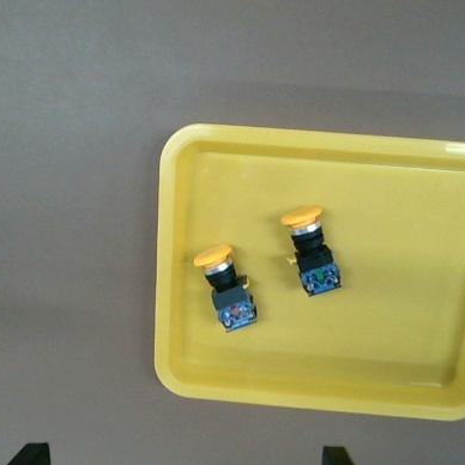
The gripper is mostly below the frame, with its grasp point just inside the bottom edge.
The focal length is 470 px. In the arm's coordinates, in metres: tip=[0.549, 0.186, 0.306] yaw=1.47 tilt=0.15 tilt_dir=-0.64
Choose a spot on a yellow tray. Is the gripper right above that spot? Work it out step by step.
Yellow tray: pixel (428, 218)
Going straight down, the gripper lands at: (231, 278)
Gap right in the image ≈ 0.186 m
Gap up in the image ≈ 0.053 m
Image right, in the arm's axes = (cos(yaw), sin(yaw)) = (cos(1.47), sin(1.47)) = (0.101, 0.995)
Image up, in the arm's axes = (-sin(yaw), cos(yaw)) = (-0.995, 0.101)
Move = gap right × image right + gap up × image up = 0.186 × (0.101, 0.995) + 0.053 × (-0.995, 0.101) = (-0.034, 0.190) m
Goal = tip + move = (0.549, 0.186) + (-0.034, 0.190) = (0.515, 0.376) m
Distance to move = √((-0.034)² + 0.190²) = 0.193 m
Lined up (within 0.02 m)? 0.193 ≥ 0.02, so no
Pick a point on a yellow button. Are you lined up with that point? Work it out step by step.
Yellow button: pixel (303, 216)
Going straight down, the gripper lands at: (231, 278)
Gap right in the image ≈ 0.065 m
Gap up in the image ≈ 0.059 m
Image right, in the arm's axes = (cos(yaw), sin(yaw)) = (cos(1.47), sin(1.47)) = (0.101, 0.995)
Image up, in the arm's axes = (-sin(yaw), cos(yaw)) = (-0.995, 0.101)
Move = gap right × image right + gap up × image up = 0.065 × (0.101, 0.995) + 0.059 × (-0.995, 0.101) = (-0.052, 0.071) m
Goal = tip + move = (0.549, 0.186) + (-0.052, 0.071) = (0.497, 0.257) m
Distance to move = √((-0.052)² + 0.071²) = 0.088 m
Lined up (within 0.02 m)? 0.088 ≥ 0.02, so no
